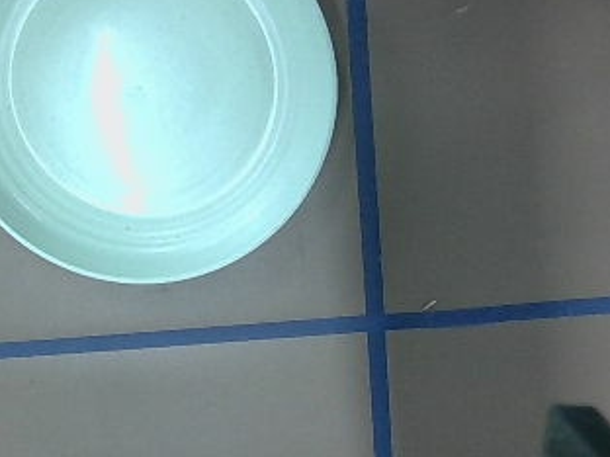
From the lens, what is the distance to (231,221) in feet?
1.549

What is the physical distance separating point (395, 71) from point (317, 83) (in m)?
0.043

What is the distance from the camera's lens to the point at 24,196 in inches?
18.28

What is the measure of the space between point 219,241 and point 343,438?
14.1 cm

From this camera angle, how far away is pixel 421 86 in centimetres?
46.7

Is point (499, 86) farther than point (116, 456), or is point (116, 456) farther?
point (116, 456)

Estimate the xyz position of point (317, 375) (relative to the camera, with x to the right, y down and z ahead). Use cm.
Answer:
(0.6, 8.2, 51.5)

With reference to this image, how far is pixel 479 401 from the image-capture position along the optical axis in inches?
20.56

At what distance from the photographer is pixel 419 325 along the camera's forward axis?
19.98 inches

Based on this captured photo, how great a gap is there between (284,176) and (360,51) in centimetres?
7.3

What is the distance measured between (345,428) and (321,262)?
0.101 metres

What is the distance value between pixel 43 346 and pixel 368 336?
181 mm

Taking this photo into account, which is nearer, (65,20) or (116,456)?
(65,20)

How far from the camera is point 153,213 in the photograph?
47.6cm

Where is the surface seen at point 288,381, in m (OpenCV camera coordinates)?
(-0.010, 0.086, 0.516)

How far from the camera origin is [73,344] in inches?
19.93

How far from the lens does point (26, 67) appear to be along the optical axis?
0.451 meters

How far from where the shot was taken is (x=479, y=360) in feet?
1.689

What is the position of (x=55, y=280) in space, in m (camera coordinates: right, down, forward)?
(-0.137, 0.029, 0.494)

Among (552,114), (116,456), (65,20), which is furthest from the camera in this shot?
(116,456)

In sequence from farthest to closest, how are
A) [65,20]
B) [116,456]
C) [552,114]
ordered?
[116,456]
[552,114]
[65,20]

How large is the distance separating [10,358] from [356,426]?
19.9 cm
